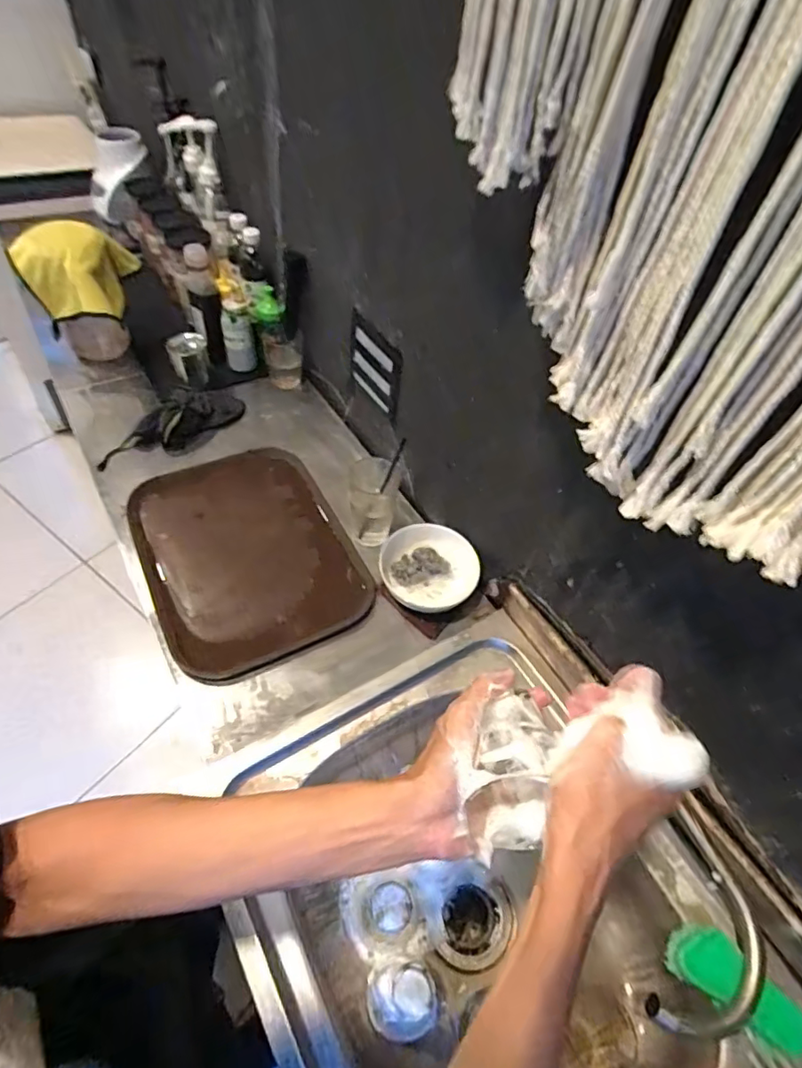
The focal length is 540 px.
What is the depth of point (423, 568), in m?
0.80
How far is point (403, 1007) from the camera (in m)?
0.56
